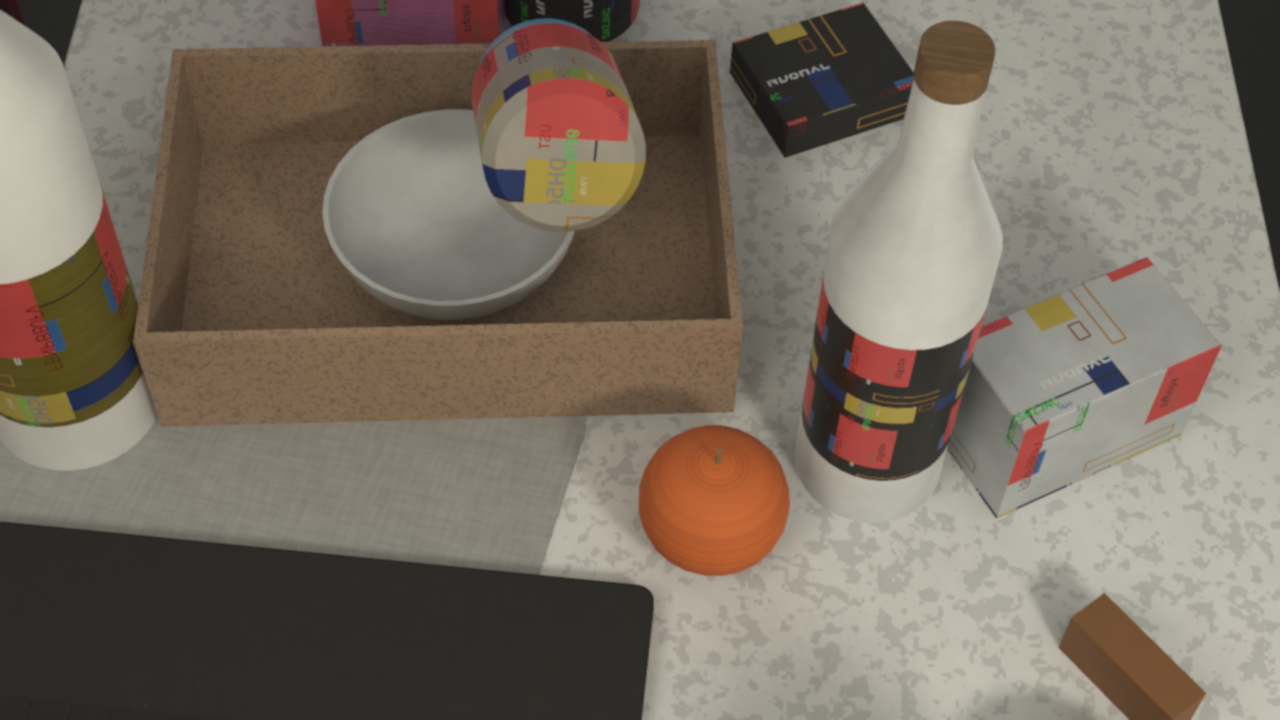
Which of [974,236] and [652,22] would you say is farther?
[652,22]

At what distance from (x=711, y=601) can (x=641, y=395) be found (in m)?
0.117

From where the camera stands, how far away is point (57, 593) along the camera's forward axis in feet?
3.055

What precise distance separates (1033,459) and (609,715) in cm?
24.4

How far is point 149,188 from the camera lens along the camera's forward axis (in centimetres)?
110.0

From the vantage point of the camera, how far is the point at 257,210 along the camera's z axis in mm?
1086

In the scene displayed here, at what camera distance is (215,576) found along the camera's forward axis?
938mm

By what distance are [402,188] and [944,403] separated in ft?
1.134

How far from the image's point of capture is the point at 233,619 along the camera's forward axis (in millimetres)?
925

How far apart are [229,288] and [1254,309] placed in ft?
1.858

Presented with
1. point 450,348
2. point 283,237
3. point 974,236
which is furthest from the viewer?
point 283,237

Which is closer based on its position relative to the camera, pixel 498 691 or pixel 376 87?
pixel 498 691

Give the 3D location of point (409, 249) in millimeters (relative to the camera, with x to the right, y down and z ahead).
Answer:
(-128, -61, 1067)

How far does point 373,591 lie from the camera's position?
0.936 meters

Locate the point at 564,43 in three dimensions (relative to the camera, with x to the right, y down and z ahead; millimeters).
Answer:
(-38, -160, 973)

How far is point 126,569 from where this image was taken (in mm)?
940

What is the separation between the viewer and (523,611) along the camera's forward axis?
0.931 meters

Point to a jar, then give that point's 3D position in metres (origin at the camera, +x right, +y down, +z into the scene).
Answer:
(556, 127), at (-0.040, -0.113, 0.930)
